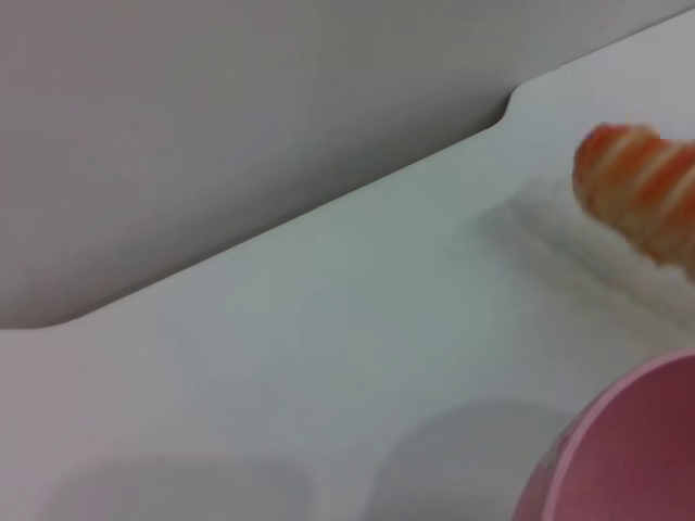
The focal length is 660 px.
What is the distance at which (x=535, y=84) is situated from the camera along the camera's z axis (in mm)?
498

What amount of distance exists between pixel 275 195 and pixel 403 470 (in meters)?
0.183

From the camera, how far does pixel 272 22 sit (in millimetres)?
312

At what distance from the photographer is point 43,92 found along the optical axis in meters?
0.265

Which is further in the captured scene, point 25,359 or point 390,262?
point 390,262

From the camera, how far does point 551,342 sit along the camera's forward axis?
345 mm

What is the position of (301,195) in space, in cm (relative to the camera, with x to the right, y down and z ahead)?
(-2.4, -4.2, 41.5)

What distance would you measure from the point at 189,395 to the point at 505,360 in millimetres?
156

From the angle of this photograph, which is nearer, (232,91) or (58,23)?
(58,23)

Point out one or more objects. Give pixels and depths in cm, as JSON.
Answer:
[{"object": "bread", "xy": [635, 201], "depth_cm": 32.1}]

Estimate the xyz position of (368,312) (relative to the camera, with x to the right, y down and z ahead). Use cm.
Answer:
(1.5, 2.6, 34.5)

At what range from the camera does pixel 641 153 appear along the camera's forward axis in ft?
1.052

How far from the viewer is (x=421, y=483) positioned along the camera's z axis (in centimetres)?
28.9

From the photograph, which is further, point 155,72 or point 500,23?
point 500,23

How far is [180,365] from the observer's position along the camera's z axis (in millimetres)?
314

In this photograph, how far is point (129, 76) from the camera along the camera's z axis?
0.930 feet

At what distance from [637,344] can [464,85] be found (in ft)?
0.671

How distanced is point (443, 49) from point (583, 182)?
0.416ft
